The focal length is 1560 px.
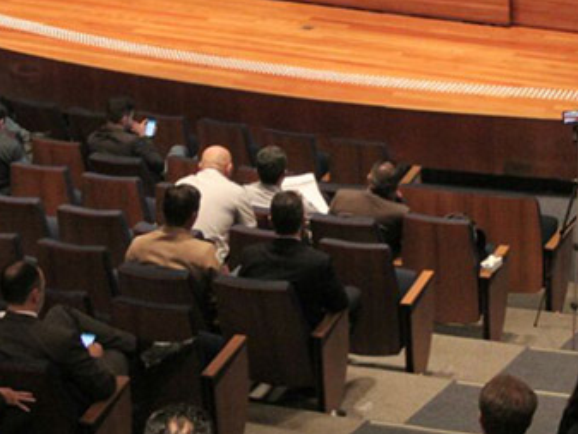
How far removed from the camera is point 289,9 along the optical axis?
9428 mm

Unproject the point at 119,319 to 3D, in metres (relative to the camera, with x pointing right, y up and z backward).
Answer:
(-0.52, -0.32, -4.87)

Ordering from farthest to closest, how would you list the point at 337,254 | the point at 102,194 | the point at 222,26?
the point at 222,26
the point at 102,194
the point at 337,254

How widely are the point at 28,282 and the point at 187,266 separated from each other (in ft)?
3.09

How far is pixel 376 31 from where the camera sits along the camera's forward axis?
8.91 meters

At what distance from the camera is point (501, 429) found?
353cm

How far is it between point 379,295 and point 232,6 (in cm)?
453

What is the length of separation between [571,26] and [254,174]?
2744mm

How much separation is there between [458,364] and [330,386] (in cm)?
76

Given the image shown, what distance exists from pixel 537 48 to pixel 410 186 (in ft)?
7.24

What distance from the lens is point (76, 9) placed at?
9659 millimetres

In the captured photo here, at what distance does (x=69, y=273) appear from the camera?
5269mm

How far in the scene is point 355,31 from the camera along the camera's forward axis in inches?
352

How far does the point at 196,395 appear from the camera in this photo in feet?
15.4

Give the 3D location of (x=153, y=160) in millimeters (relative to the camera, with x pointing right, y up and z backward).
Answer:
(-597, 250, -6938)

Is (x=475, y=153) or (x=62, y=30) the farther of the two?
(x=62, y=30)

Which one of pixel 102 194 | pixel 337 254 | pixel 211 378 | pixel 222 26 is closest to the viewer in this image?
pixel 211 378

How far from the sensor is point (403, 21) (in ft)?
29.7

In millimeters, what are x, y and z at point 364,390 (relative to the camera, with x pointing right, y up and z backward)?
(259, -592, -5358)

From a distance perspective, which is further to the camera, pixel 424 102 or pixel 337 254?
pixel 424 102

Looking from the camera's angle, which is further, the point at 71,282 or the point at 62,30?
the point at 62,30

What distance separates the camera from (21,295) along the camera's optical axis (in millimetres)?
4371

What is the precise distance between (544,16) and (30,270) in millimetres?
5018
